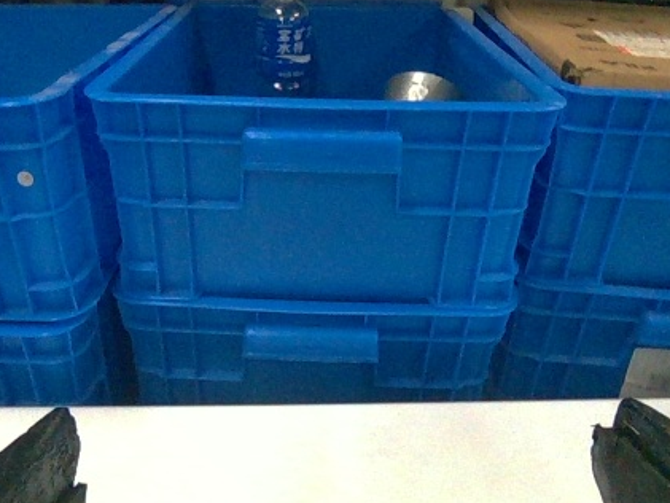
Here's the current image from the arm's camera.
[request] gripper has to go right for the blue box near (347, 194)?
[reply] yes
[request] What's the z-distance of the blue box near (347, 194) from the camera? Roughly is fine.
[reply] Around 44 centimetres.
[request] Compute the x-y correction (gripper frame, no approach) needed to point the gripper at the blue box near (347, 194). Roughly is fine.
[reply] Right: 3 centimetres and down: 11 centimetres.
